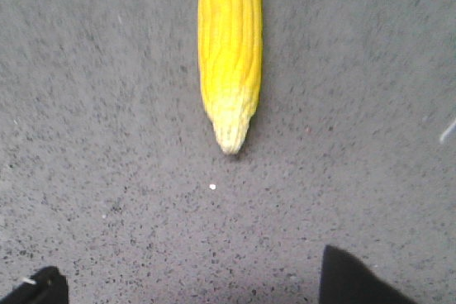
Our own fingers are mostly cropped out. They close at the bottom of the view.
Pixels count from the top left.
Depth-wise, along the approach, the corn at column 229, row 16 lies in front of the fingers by 22.2 centimeters.
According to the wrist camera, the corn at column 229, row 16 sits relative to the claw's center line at 7.8 centimeters up.
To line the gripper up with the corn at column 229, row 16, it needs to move 2.4 centimeters to the right.
